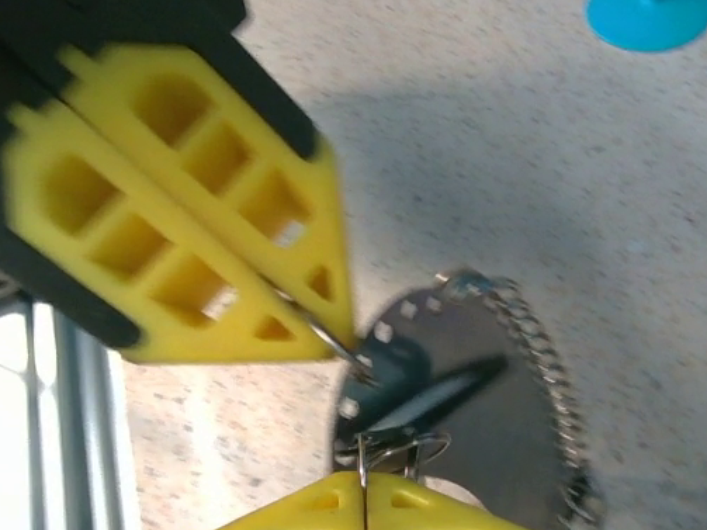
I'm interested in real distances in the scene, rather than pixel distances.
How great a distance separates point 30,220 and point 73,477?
249 mm

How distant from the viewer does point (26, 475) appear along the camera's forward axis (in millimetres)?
286

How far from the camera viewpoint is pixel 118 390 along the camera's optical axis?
11.85 inches

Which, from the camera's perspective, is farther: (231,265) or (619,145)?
(619,145)

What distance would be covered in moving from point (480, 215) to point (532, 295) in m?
0.06

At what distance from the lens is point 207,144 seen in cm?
9.2

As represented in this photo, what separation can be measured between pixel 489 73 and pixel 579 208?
0.373ft

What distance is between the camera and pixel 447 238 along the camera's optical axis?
30.3 cm

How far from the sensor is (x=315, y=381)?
27.8 centimetres

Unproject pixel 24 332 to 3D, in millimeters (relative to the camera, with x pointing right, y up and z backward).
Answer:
(-199, -41, -331)

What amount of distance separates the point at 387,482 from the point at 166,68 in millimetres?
73

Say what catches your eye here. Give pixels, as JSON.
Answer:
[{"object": "keyring", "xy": [547, 376]}]

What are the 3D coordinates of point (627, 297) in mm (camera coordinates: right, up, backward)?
(135, -16, -267)

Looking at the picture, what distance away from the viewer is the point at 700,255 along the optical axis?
27.0 cm

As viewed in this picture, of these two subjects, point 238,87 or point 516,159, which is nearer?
point 238,87

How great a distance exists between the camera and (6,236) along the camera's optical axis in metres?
0.09

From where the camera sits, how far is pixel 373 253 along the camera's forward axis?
1.011 feet

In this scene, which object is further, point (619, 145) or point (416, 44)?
point (416, 44)
